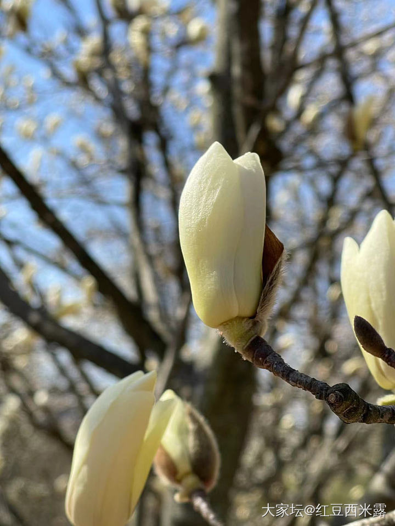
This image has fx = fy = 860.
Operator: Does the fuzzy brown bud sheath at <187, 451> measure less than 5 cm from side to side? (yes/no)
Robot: Yes
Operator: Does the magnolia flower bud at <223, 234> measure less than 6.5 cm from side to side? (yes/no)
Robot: Yes
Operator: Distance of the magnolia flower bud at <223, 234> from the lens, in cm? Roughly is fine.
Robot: About 27 cm
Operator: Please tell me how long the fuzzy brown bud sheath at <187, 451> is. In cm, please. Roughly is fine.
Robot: About 4 cm
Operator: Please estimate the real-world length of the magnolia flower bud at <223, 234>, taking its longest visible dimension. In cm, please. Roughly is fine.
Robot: About 6 cm
